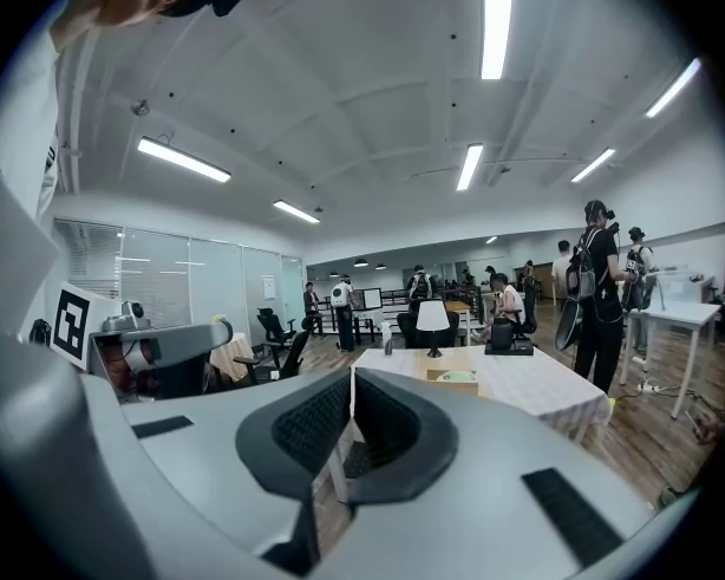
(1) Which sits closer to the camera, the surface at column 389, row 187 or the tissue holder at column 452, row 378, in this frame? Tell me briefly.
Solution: The nearer one is the tissue holder at column 452, row 378.
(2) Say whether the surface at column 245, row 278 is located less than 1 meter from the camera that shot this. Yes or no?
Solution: no
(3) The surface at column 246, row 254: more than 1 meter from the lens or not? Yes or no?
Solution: yes
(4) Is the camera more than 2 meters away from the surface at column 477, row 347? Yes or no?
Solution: no
